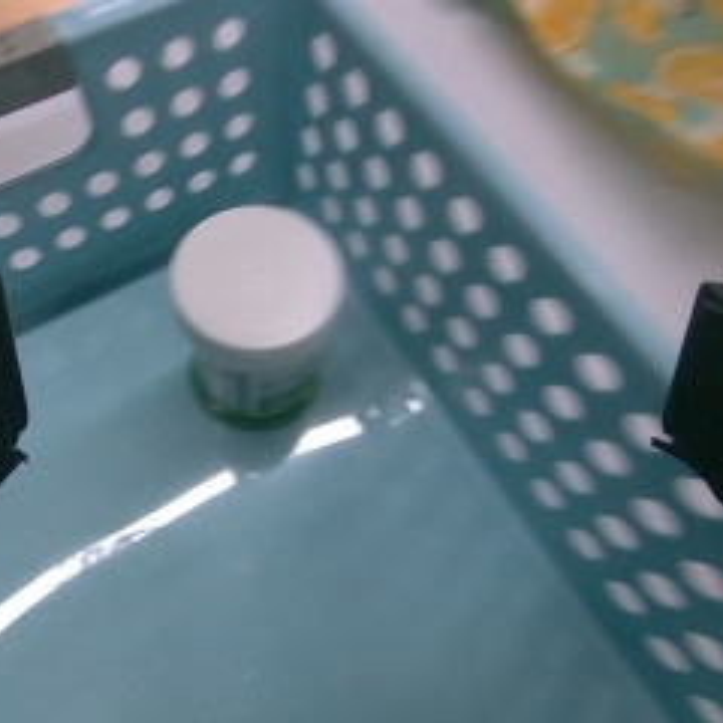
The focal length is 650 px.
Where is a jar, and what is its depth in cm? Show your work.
Position in the image: (257, 302)
Edges: (179, 313), (335, 313)
Span in pixels = 335 - 179 = 156 px
Actual span ≈ 3.6 cm
Distance from the camera = focal length · actual span / span in pixels = 650 · 3.6 / 156 = 15.0 cm
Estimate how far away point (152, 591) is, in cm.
17.4
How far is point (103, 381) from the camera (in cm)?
19.9
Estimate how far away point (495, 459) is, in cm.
18.3
